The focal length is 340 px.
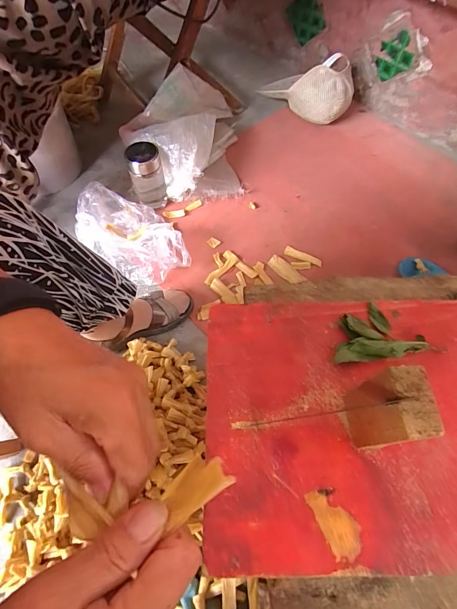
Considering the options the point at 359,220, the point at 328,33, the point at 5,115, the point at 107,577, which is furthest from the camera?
the point at 328,33

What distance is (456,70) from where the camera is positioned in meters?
0.818

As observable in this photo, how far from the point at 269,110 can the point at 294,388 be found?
1011mm

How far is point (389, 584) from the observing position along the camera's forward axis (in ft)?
0.632

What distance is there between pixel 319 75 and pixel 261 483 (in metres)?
1.007

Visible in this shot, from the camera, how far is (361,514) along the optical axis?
199 millimetres

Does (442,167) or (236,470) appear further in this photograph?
(442,167)

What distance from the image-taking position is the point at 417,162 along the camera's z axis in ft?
3.078

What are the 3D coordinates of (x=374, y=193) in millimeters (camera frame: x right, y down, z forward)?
(381, -290, 880)

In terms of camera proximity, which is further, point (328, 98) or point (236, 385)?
point (328, 98)

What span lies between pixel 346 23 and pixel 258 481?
1178 millimetres

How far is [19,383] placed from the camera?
172 millimetres

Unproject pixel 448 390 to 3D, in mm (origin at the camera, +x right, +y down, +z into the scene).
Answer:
(148, 58, 227)

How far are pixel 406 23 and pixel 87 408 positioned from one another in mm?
1119

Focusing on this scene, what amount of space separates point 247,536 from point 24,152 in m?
0.660

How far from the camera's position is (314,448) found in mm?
214

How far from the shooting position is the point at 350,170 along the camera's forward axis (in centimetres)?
91.4

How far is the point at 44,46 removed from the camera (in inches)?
19.72

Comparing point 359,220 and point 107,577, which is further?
point 359,220

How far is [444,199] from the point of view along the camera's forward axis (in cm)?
86.1

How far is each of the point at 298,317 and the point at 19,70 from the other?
1.824 feet

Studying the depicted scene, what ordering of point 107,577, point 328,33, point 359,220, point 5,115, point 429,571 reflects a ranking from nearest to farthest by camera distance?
point 107,577 → point 429,571 → point 5,115 → point 359,220 → point 328,33

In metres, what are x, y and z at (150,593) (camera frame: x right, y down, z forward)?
(-0.034, 0.124, 0.145)
